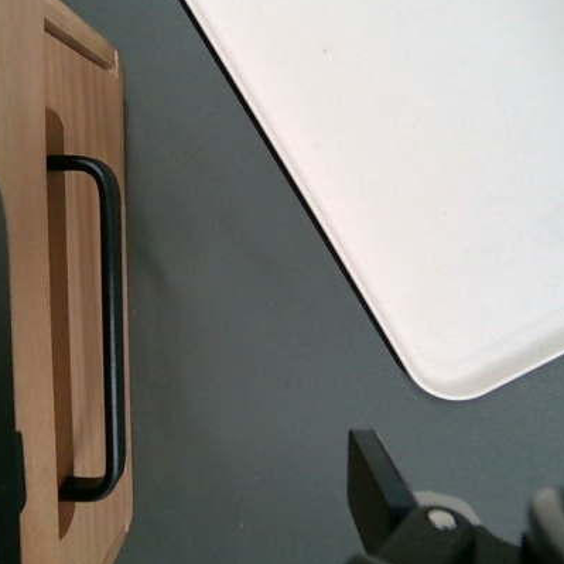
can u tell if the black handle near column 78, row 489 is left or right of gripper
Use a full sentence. With respect to the fingers, the black handle near column 78, row 489 is located on the left.
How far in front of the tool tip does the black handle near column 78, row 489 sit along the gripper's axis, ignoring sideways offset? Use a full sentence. Measured along the approach axis, the fingertips are short of the black handle near column 78, row 489 by 0.101 m.
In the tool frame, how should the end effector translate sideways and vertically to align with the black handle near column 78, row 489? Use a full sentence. In gripper coordinates, pointing the fingers straight at the black handle near column 78, row 489 calls for a shift of 0.058 m to the left and 0.076 m down.
